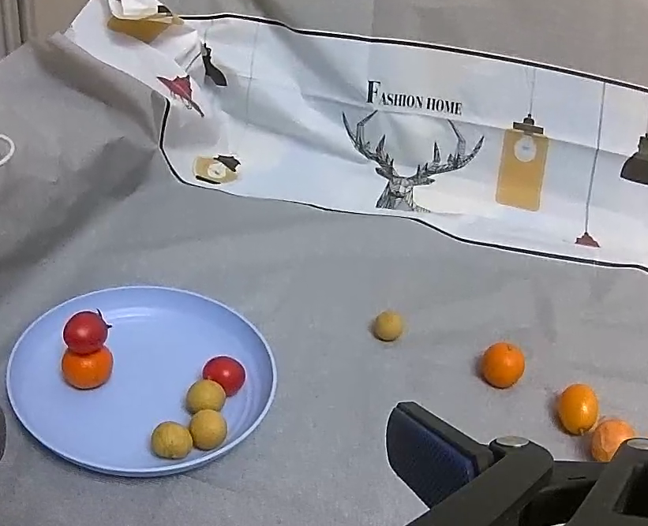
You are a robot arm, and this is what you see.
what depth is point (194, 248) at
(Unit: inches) 23.0 inches
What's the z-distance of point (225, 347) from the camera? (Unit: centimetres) 45.6 centimetres
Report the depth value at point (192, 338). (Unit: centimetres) 46.3 centimetres
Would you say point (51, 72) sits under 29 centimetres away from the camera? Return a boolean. False
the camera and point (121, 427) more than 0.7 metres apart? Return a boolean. False
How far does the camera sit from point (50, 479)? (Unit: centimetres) 32.9 centimetres
